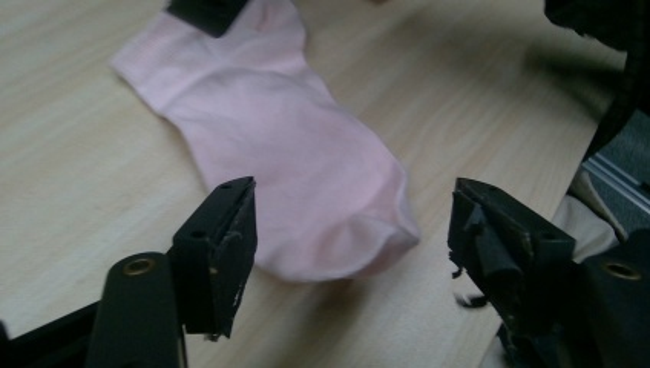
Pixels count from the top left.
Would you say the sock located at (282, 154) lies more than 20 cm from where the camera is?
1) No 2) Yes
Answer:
1)
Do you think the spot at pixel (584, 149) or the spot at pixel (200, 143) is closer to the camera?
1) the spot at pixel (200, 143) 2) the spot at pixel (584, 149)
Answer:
1)
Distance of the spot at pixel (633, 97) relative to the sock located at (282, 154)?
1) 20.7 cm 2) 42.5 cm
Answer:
1)
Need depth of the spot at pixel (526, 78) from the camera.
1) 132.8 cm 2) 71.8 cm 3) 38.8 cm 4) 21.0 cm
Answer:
4)
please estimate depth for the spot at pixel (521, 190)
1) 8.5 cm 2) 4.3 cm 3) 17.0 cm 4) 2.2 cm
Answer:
3)
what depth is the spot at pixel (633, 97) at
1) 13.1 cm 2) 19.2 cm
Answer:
2)
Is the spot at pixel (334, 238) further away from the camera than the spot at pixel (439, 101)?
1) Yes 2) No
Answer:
2)
